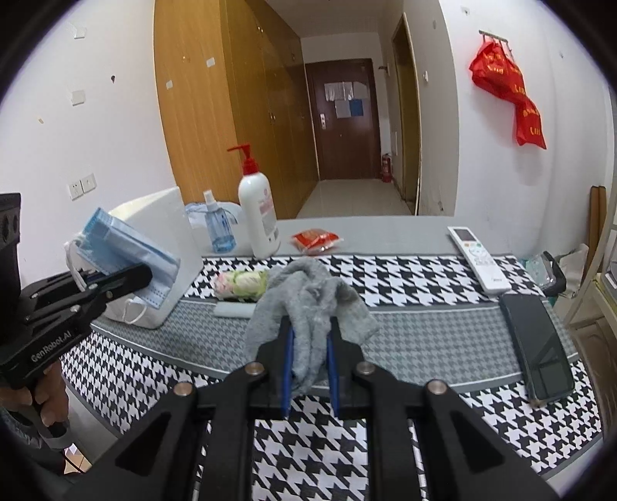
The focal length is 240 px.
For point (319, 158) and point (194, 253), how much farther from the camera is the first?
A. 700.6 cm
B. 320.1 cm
B. 320.1 cm
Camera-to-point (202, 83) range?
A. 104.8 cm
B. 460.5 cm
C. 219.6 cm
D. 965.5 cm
A. 104.8 cm
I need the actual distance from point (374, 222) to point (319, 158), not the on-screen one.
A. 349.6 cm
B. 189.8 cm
A. 349.6 cm
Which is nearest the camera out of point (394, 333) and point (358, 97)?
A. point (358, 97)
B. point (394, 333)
B. point (394, 333)
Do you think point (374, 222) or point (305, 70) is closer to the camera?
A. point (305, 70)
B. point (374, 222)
B. point (374, 222)
